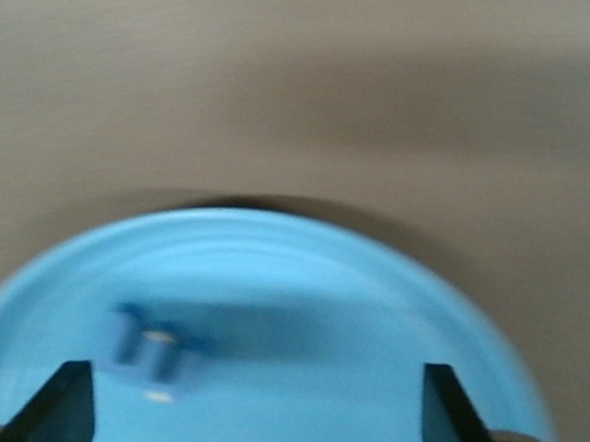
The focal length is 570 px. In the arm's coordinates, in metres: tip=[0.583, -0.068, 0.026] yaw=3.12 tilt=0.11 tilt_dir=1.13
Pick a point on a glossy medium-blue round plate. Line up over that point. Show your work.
Glossy medium-blue round plate: at (261, 343)
Where the gripper would land: (266, 348)
Gap right in the image ≈ -0.002 m
Gap up in the image ≈ 0.002 m
Image right, in the arm's axes = (cos(yaw), sin(yaw)) = (cos(3.12), sin(3.12)) = (-1.000, 0.022)
Image up, in the arm's axes = (-sin(yaw), cos(yaw)) = (-0.022, -1.000)
Move = gap right × image right + gap up × image up = -0.002 × (-1.000, 0.022) + 0.002 × (-0.022, -1.000) = (0.002, -0.002) m
New position = tip + move = (0.583, -0.068) + (0.002, -0.002) = (0.585, -0.070) m
Length of the move = √(0.002² + (-0.002)²) = 0.003 m
Lined up before the move (within 0.02 m)? 0.003 < 0.02, so yes
